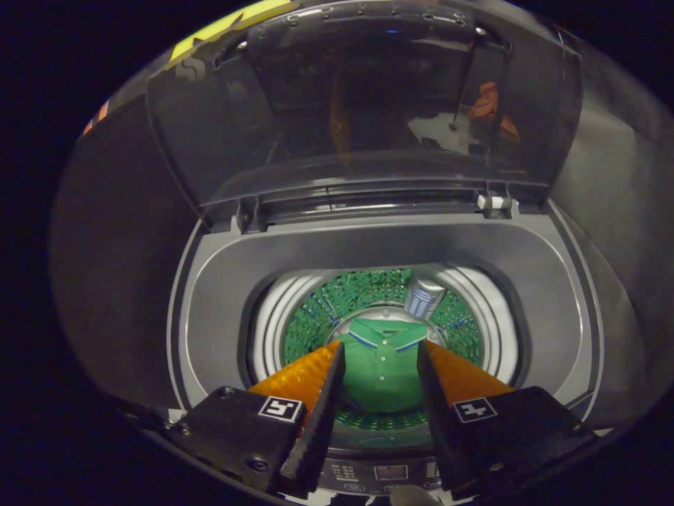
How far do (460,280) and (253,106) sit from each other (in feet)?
0.84

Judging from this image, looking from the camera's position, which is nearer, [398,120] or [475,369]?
[475,369]

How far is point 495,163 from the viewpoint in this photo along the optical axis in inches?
5.42

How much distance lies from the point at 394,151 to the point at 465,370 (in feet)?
0.58

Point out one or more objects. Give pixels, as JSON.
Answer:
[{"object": "drum", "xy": [367, 296]}, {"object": "control strip", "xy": [387, 472]}, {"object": "washing machine", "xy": [380, 244]}, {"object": "green shirt", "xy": [380, 369]}]

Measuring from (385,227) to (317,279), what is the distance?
0.306ft

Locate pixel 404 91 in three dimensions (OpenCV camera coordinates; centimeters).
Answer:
(3.8, -13.3, 11.5)

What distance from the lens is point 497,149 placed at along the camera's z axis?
0.13 metres

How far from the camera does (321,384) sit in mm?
99

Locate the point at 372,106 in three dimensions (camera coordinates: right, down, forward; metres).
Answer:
(0.018, -0.123, 0.130)

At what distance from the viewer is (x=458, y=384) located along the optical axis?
0.264 feet

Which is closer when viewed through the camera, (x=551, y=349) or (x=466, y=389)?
(x=466, y=389)

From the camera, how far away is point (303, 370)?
0.375ft

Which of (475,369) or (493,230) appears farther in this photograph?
(493,230)

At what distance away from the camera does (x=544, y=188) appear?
13.2cm

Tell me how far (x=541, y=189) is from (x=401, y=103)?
0.15 metres

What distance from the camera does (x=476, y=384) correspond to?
76 millimetres

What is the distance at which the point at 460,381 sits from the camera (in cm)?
8.2
